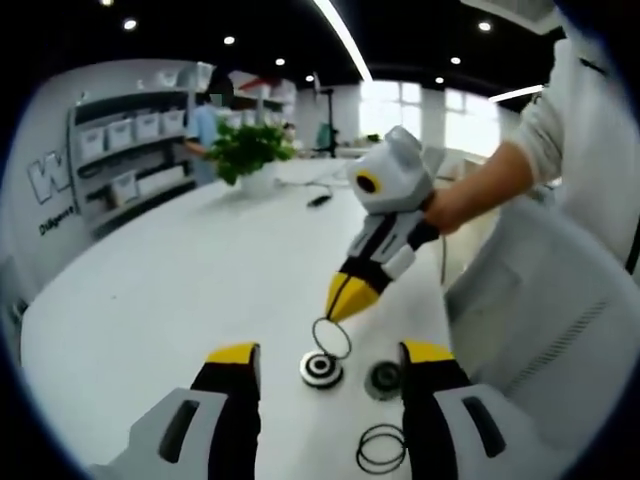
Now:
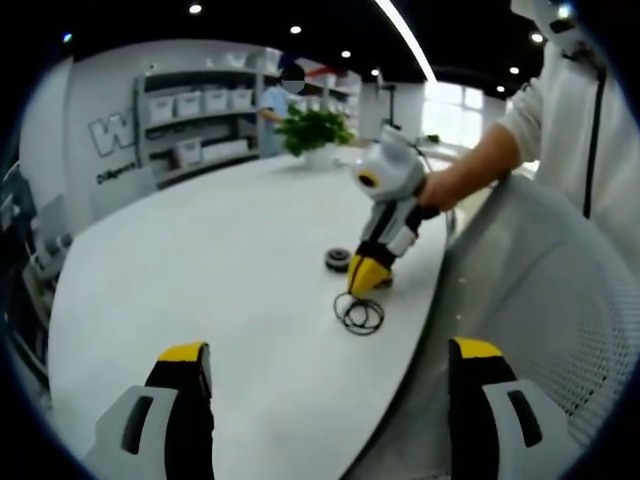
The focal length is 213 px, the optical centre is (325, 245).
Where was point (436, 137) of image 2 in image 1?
[376, 136]
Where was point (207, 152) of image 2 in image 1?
[144, 185]
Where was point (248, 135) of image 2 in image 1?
[183, 160]
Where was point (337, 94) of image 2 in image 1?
[272, 105]
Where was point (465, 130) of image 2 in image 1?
[405, 125]
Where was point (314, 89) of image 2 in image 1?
[248, 102]
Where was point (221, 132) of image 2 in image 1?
[156, 160]
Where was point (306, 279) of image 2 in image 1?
[283, 408]
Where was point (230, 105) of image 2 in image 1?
[162, 130]
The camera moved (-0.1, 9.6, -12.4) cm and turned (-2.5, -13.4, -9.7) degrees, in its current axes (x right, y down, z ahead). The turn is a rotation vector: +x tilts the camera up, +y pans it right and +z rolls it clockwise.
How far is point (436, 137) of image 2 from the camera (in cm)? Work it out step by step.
Same point in image 1: (376, 136)
Lens distortion: too large to triangulate
Estimated depth ≈ 334.6 cm
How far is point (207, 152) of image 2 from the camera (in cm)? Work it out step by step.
Same point in image 1: (144, 185)
Lens distortion: too large to triangulate
Estimated depth ≈ 207.5 cm
